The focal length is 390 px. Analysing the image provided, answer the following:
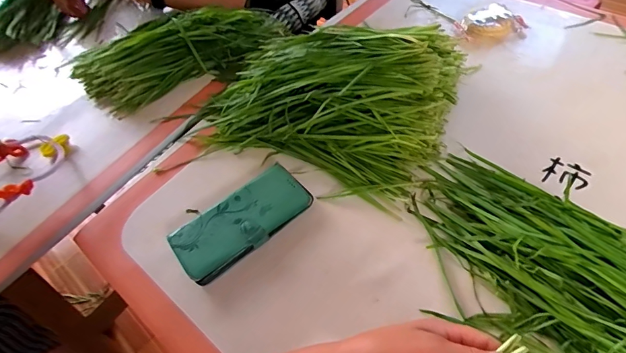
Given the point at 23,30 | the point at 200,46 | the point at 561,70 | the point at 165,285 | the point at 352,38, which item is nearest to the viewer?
the point at 165,285

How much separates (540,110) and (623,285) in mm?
265

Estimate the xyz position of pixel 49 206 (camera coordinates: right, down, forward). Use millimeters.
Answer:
(-342, 39, 511)

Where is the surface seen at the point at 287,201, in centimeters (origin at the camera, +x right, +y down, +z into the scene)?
(-3.0, 2.9, 46.7)

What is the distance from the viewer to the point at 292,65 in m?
0.523

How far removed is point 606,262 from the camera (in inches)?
14.19

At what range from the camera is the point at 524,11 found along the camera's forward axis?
2.178 ft

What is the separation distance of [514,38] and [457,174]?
302mm

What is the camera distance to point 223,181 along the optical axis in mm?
510

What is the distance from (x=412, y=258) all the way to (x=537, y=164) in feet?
0.665

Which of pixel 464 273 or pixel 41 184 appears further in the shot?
pixel 41 184

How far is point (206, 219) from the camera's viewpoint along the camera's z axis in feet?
1.514

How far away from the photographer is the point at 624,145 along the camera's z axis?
0.481 m

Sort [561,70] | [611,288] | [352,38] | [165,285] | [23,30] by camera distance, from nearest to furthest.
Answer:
[611,288] < [165,285] < [352,38] < [561,70] < [23,30]

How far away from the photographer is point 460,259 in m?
0.414

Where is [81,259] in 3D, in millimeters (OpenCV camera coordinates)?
(-750, 269, 1272)

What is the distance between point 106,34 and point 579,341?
35.41 inches

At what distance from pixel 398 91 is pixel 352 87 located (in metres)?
0.055

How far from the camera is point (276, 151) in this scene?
1.742 feet

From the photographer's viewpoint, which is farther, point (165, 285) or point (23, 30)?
point (23, 30)

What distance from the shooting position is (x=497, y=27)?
2.045 feet

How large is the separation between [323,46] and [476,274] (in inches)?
12.79

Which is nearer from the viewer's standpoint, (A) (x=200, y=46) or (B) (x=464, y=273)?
(B) (x=464, y=273)
